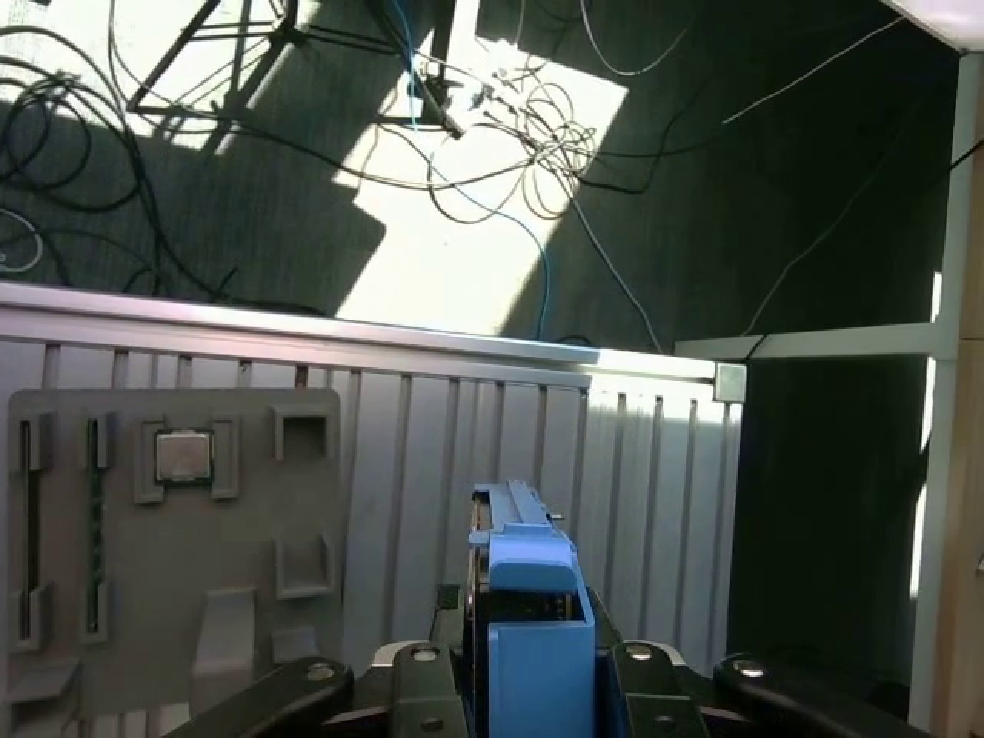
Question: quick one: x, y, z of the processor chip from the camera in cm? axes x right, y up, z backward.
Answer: (-20.6, -5.4, -40.8)

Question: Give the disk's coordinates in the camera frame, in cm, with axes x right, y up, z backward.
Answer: (0.8, -4.8, -11.7)

